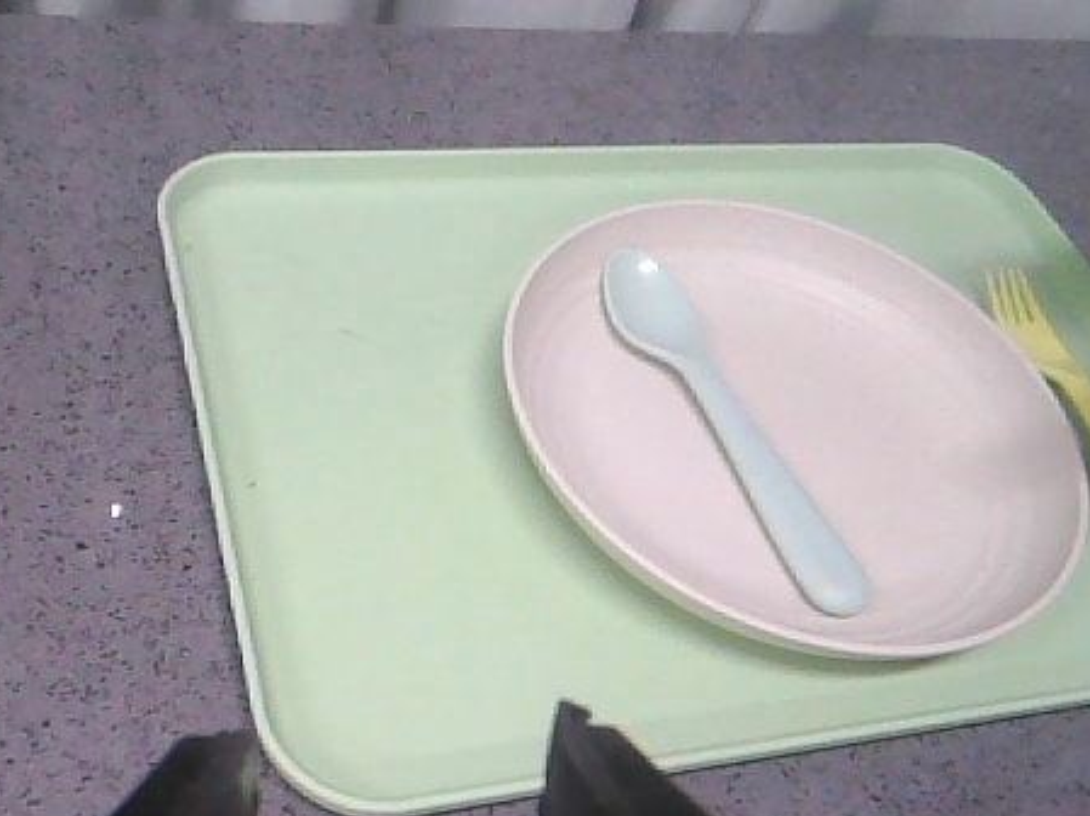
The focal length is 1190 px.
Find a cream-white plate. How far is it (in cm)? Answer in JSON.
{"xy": [916, 423], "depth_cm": 43.5}
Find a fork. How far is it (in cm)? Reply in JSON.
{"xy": [1013, 302], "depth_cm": 49.2}
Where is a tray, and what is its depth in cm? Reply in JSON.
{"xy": [421, 596], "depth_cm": 36.0}
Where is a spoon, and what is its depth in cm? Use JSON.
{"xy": [651, 314], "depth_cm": 43.4}
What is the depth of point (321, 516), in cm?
37.2
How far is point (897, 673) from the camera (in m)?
0.369
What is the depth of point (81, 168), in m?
0.453
